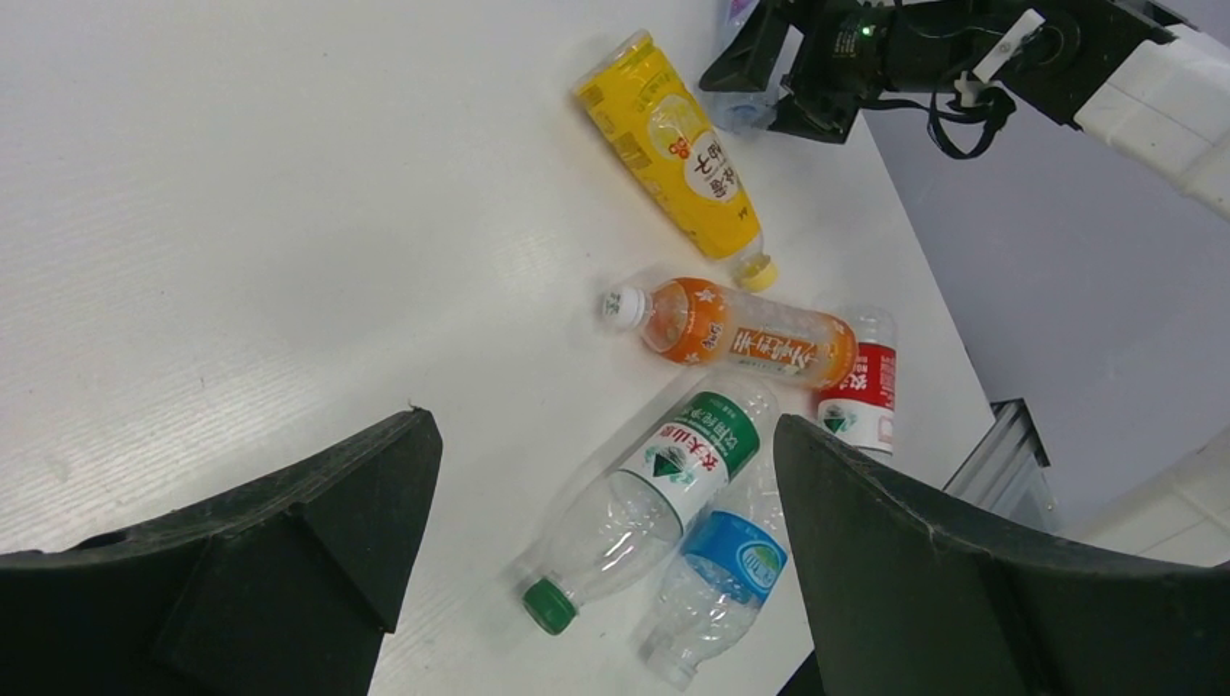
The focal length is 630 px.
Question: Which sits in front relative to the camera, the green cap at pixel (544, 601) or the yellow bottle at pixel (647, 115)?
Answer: green cap

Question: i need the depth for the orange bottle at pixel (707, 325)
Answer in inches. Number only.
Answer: 17.2

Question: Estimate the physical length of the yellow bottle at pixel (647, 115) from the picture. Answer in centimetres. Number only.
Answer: 22.0

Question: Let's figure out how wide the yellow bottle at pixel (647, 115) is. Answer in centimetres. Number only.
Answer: 6.1

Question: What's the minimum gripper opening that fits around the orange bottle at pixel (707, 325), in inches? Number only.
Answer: 2.1

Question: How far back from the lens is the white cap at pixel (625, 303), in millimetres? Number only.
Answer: 425

